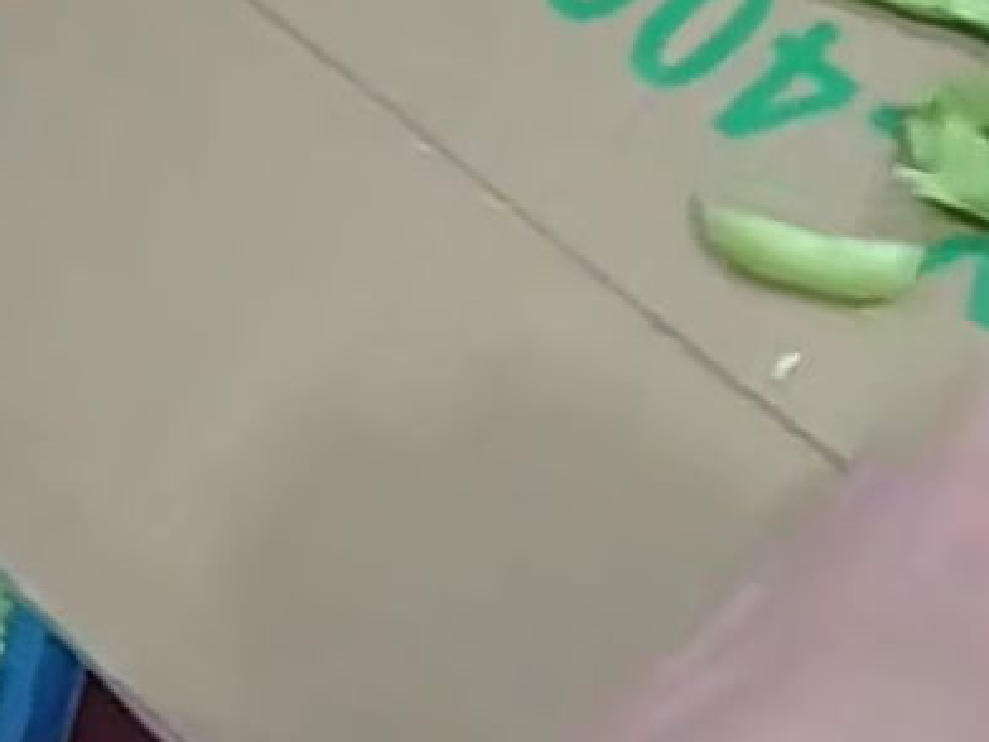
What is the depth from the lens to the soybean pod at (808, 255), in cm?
34.8
